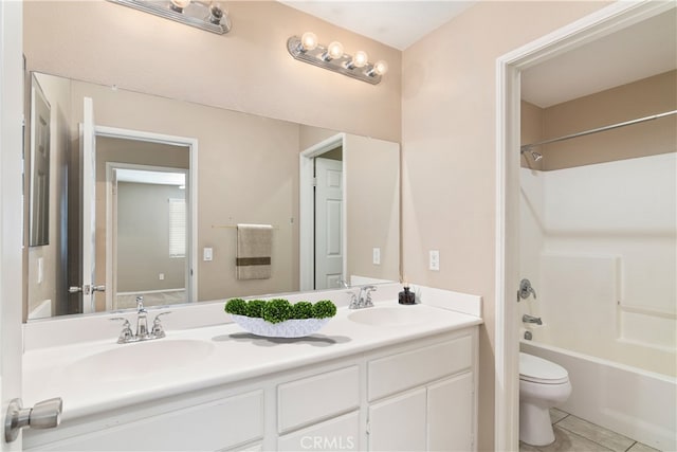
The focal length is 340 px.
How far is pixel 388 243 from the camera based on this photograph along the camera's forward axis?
2.22 meters

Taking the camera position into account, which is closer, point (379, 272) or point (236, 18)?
point (236, 18)

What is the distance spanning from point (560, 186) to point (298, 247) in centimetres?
237

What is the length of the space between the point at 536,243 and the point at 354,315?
199 centimetres

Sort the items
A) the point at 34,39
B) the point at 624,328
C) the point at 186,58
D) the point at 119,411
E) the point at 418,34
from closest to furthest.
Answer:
1. the point at 119,411
2. the point at 34,39
3. the point at 186,58
4. the point at 418,34
5. the point at 624,328

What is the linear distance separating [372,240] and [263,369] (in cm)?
124

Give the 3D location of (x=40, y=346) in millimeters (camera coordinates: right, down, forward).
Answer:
(-1077, 436, 1230)

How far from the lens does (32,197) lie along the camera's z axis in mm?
1214

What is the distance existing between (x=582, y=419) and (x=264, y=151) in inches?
104

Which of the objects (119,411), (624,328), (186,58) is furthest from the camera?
(624,328)

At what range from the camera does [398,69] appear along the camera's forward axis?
7.36ft

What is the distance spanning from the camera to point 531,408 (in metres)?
2.03

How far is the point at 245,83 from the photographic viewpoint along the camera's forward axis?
1.71 m

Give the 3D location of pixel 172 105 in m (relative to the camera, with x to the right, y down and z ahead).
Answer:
(-0.74, -0.54, 1.53)

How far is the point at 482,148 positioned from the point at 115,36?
1736 millimetres

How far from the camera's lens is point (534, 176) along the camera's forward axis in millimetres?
2922

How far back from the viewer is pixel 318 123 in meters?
1.95

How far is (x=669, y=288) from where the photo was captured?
2316mm

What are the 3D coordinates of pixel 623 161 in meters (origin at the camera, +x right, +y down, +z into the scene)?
(2.14, -0.48, 2.55)

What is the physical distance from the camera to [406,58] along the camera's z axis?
7.30ft

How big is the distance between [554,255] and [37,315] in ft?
11.1

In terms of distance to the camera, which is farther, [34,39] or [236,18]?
[236,18]

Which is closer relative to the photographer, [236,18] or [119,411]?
[119,411]
